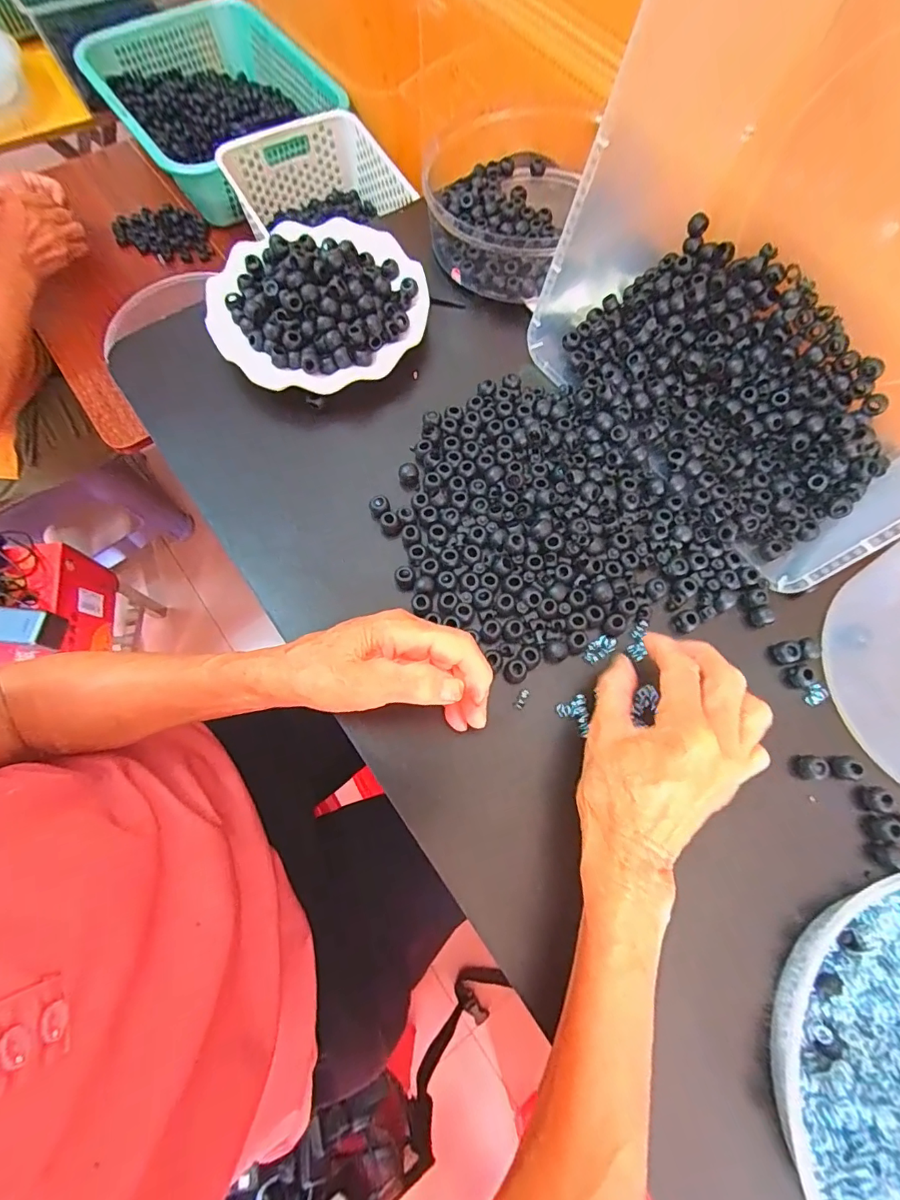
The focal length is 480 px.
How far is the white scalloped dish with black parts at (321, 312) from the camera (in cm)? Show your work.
Opposite edges: (206, 306), (429, 306)
Physical size ≈ 18.8 cm
Apparent size = 429 - 206 = 223 px
Distance from the camera = focal length * physical size / apparent size = 480 * 18.8 / 223 = 40.5 cm
